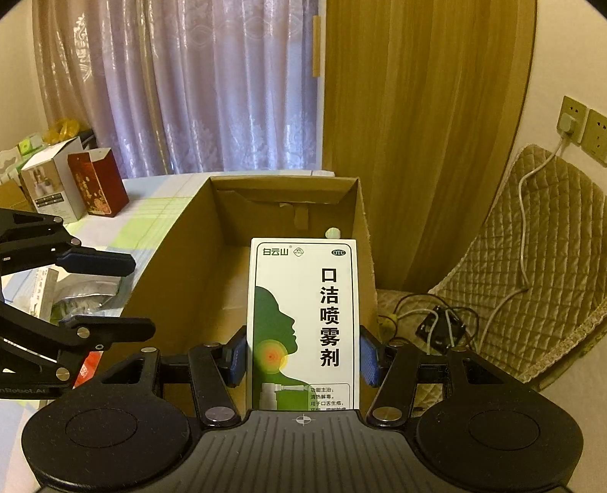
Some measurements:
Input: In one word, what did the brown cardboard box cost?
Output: Unknown
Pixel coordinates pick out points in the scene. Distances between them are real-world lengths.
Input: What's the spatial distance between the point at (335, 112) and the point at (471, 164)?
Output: 355 mm
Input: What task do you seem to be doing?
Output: I seem to be moving a small carton into or out of an open cardboard box.
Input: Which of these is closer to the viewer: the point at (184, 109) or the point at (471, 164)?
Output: the point at (471, 164)
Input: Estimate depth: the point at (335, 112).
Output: 551 mm
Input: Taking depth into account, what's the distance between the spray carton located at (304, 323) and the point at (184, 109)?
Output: 1487 mm
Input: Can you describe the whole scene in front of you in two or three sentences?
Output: My gripper is holding a white and green carton with Chinese writing in front of an open brown cardboard box. The box is by a table with a plaid cloth, where a red box and other packages sit, and another black robotic part reaches in from the left. Behind are pale curtains and a wooden panel, with a quilted cover and some cables on the right.
